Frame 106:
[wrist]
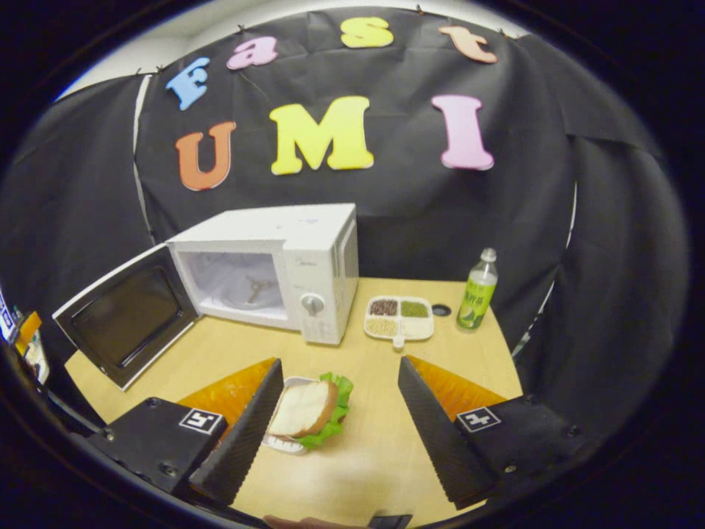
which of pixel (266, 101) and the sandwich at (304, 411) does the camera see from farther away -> Pixel (266, 101)
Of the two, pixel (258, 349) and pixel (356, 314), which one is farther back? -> Pixel (356, 314)
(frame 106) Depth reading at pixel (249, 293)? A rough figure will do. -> Approx. 24 inches
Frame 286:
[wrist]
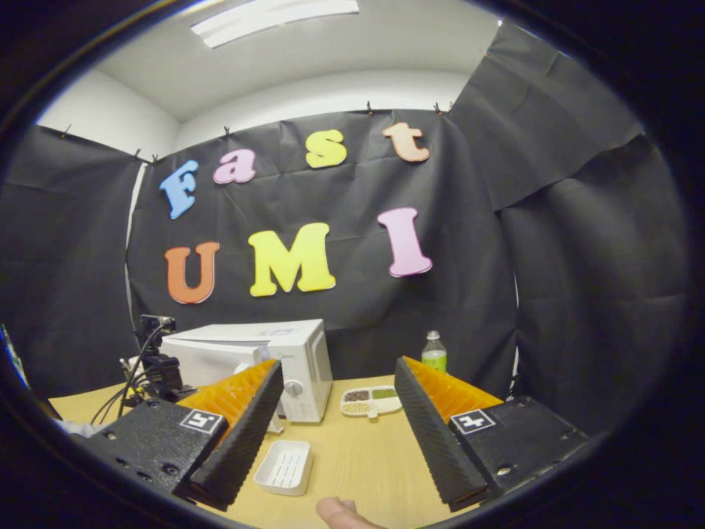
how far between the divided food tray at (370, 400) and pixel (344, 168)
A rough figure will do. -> Approx. 39 inches
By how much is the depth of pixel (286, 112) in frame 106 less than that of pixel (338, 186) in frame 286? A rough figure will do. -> 14 inches
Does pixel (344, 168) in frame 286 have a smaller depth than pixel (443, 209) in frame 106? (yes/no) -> No
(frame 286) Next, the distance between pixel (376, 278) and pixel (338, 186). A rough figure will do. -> Approx. 18 inches
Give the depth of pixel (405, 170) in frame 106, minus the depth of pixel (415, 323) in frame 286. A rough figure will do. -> -7 inches
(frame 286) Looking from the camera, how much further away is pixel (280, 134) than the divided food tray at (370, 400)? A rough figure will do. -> Approx. 18 inches
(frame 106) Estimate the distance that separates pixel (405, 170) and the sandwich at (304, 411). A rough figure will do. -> Approx. 27 inches
